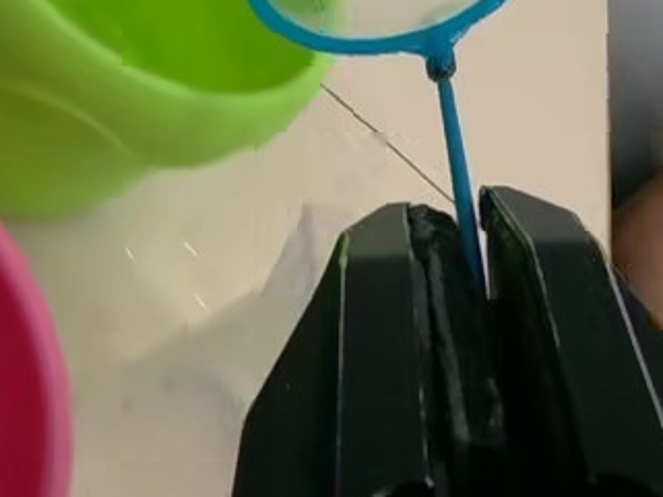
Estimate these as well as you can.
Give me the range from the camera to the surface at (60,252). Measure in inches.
About 9.7 in
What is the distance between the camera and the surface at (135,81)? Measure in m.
About 0.164 m
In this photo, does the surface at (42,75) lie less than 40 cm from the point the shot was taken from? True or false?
True
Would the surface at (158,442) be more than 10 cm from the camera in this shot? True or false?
True
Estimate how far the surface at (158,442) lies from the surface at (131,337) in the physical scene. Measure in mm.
About 32 mm
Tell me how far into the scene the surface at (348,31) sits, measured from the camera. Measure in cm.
About 15.9 cm
